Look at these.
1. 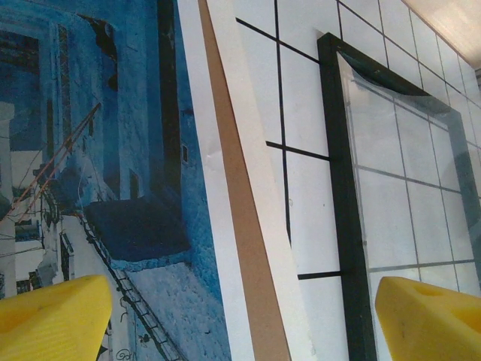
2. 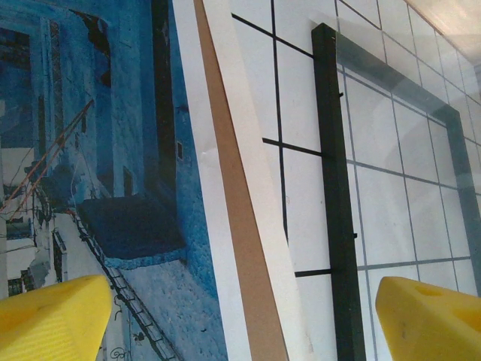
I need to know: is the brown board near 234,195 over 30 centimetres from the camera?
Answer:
no
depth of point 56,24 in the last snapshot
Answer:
around 15 centimetres
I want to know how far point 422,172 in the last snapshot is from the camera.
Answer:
around 38 centimetres
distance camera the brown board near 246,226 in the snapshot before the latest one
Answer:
around 20 centimetres
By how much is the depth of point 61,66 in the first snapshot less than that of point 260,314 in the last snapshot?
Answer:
4 centimetres
